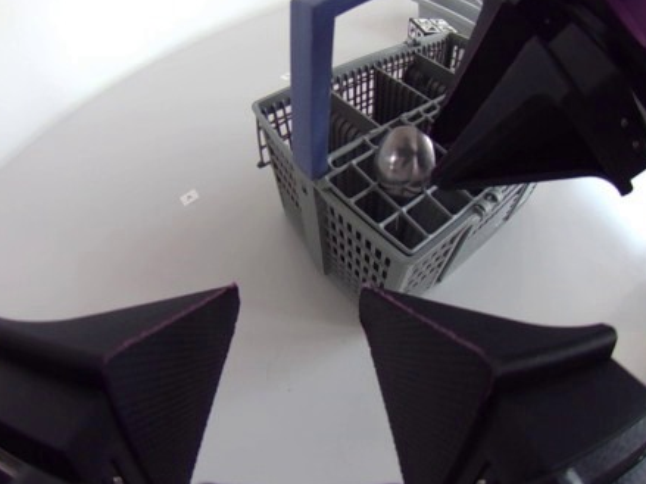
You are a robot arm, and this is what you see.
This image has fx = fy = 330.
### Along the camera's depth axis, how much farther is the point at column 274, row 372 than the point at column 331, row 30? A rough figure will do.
13 centimeters.

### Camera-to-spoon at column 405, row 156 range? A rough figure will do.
15 centimeters.

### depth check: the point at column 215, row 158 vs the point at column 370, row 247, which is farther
The point at column 215, row 158.

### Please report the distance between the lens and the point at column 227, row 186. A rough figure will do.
33 centimeters.

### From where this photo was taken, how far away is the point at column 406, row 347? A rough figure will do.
7 centimeters.

